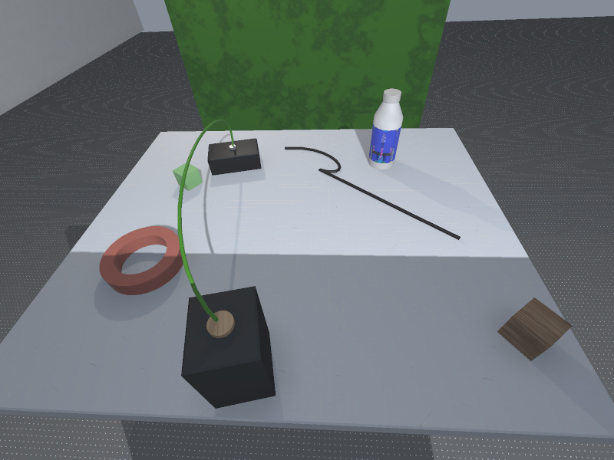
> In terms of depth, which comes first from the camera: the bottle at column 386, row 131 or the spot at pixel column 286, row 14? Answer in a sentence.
Of the bottle at column 386, row 131 and the spot at pixel column 286, row 14, the shallower in depth is the bottle at column 386, row 131.
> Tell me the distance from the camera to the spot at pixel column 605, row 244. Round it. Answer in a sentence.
In camera coordinates, the spot at pixel column 605, row 244 has a depth of 54 inches.
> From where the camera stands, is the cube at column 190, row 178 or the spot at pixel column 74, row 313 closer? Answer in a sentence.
The nearer to the camera, of the cube at column 190, row 178 and the spot at pixel column 74, row 313, is the spot at pixel column 74, row 313.
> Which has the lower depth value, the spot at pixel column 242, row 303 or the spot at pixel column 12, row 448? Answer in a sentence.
Comparing the spot at pixel column 242, row 303 with the spot at pixel column 12, row 448, the nearer to the camera is the spot at pixel column 242, row 303.
